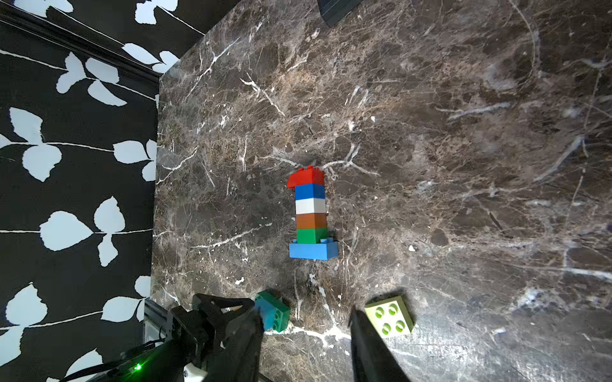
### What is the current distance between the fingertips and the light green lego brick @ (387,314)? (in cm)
~18.6 cm.

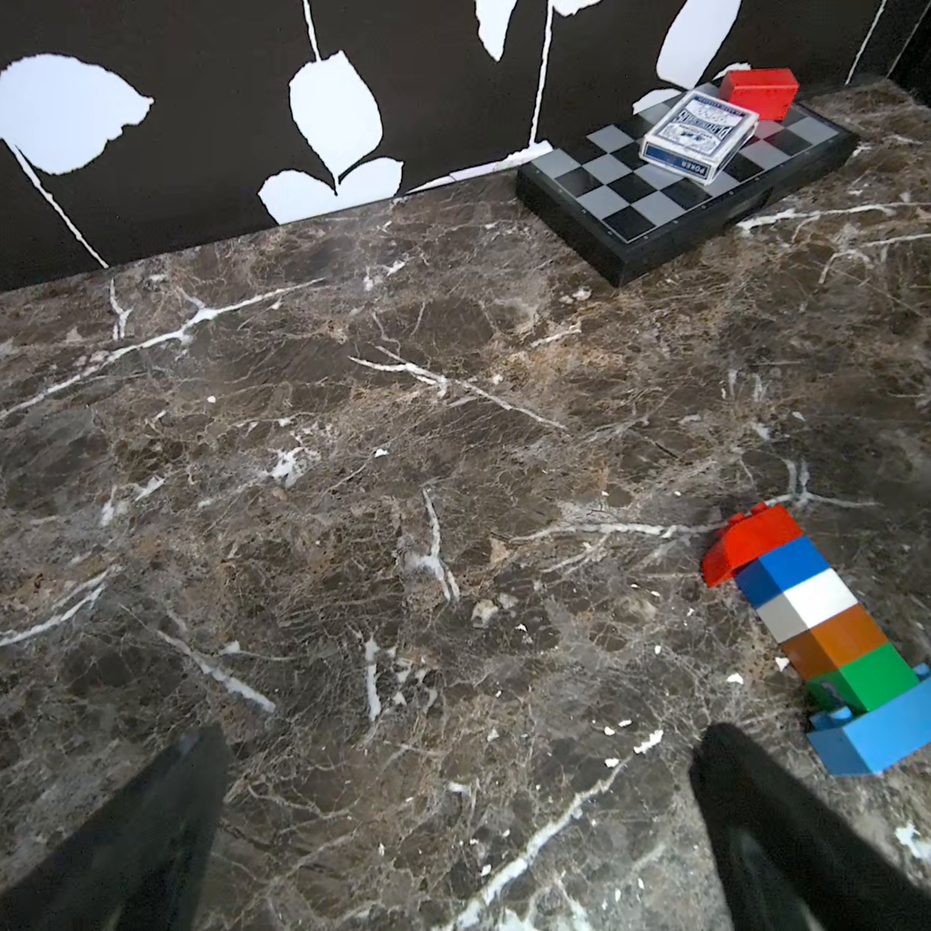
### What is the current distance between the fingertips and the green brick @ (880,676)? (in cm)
~25.9 cm.

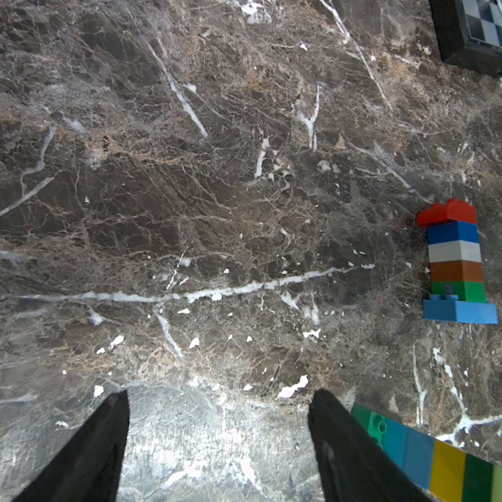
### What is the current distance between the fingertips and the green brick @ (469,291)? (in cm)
~31.2 cm.

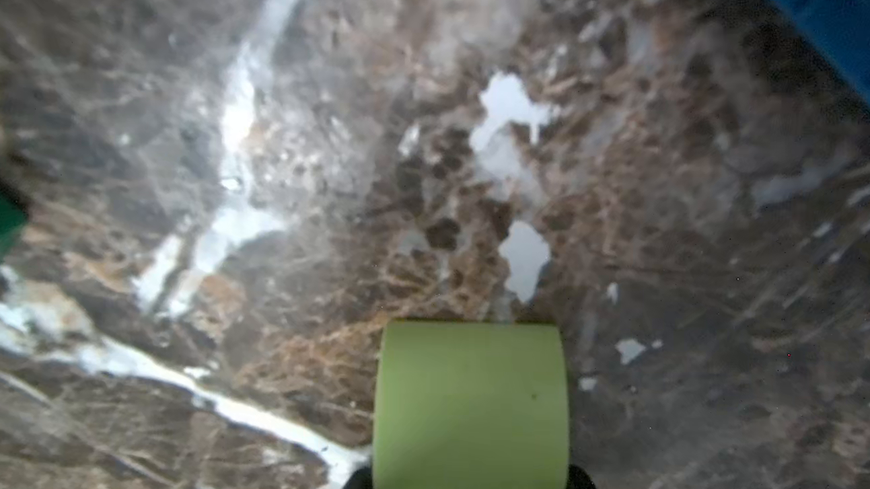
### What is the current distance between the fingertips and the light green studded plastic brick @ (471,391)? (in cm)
~3.3 cm.

